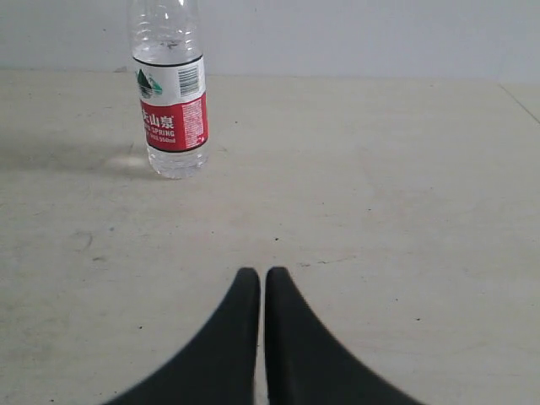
**Please give distance of the point at (481, 353) from the counter @ (380, 194). Give it in m. Number only.**
0.177

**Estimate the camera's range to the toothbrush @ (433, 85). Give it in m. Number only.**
Not in view.

